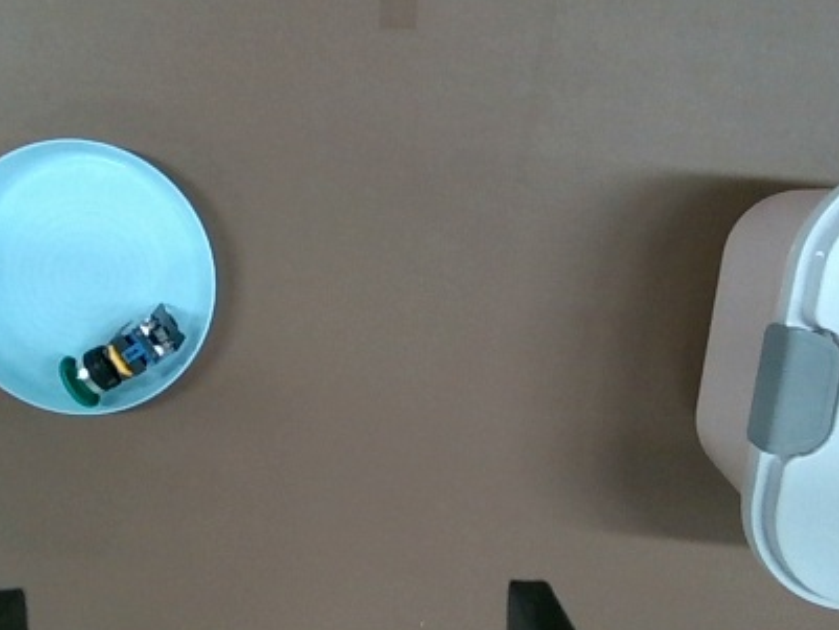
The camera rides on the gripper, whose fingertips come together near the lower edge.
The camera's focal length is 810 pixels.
Compared with the fingertips, the light blue plate seen at <70, 237> sits off to the side by 162 mm left.
The forward offset of the light blue plate seen at <70, 237> from the gripper's fingertips along the approach axis is 389 mm.
